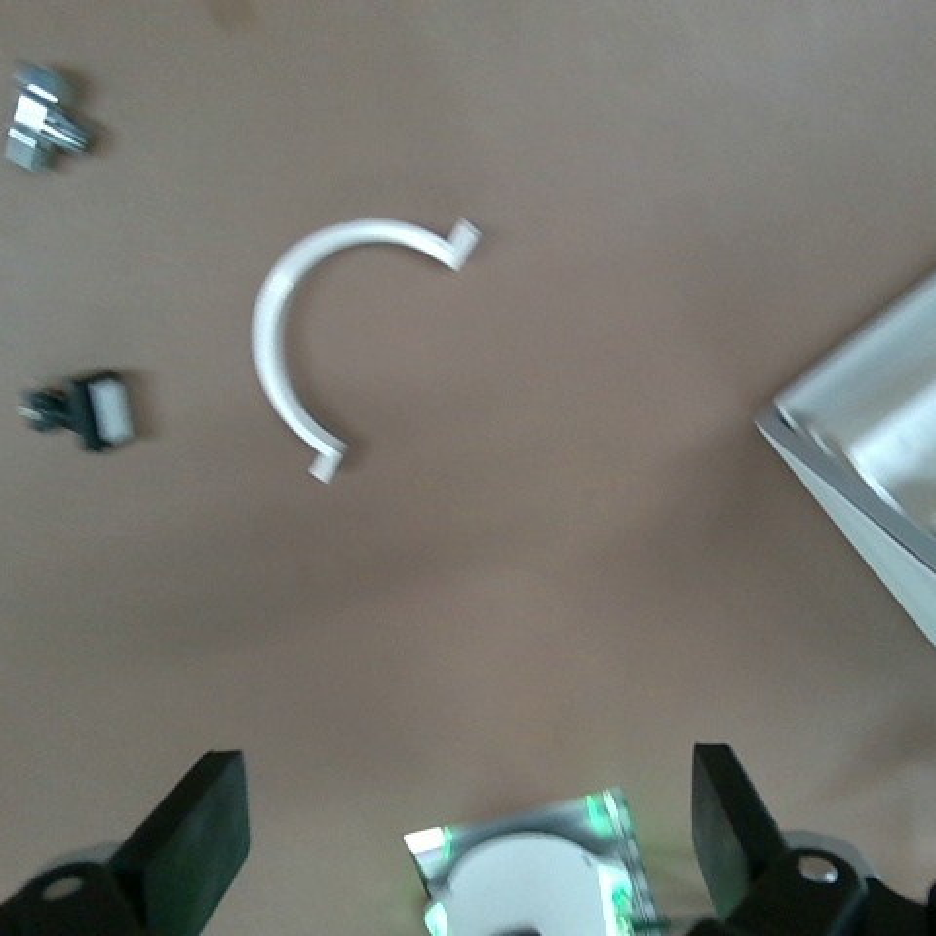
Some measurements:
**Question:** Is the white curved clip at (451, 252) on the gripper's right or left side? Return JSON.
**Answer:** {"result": "left"}

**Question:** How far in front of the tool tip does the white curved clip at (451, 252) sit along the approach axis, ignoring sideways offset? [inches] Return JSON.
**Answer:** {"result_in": 13.0}

